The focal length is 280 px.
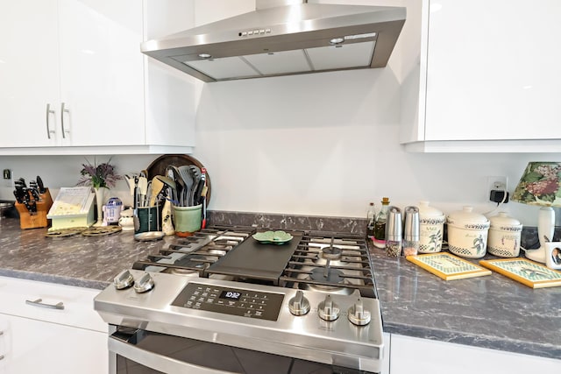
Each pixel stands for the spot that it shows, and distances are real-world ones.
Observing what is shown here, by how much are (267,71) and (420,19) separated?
0.65m

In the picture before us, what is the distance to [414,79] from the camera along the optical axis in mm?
1054

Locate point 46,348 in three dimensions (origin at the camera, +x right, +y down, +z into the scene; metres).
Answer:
(-0.82, 0.57, 1.00)

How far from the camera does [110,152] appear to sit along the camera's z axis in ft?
4.49

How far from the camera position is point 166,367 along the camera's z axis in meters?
0.75

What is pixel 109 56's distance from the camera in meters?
1.28

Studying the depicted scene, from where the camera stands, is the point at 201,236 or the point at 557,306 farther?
the point at 201,236

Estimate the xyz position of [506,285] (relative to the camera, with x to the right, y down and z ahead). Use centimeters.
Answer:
(69, 30, 87)

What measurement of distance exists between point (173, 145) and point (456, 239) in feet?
4.40

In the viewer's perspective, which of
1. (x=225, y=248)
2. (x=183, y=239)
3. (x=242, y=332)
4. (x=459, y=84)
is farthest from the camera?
(x=183, y=239)

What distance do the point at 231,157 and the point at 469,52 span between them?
1115 millimetres

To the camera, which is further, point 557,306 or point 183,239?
point 183,239

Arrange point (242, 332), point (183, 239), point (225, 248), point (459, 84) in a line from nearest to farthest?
1. point (242, 332)
2. point (459, 84)
3. point (225, 248)
4. point (183, 239)

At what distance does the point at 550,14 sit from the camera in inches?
33.8

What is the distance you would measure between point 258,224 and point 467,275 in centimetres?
92

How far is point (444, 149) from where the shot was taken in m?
0.99

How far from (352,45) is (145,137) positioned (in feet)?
3.12

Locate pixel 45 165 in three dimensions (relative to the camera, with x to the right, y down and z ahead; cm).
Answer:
(-157, -15, 190)

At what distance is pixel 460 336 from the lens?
64cm

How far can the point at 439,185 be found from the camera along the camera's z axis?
1.30 metres

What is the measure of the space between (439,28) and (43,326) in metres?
1.68

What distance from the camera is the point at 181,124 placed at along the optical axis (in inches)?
58.5
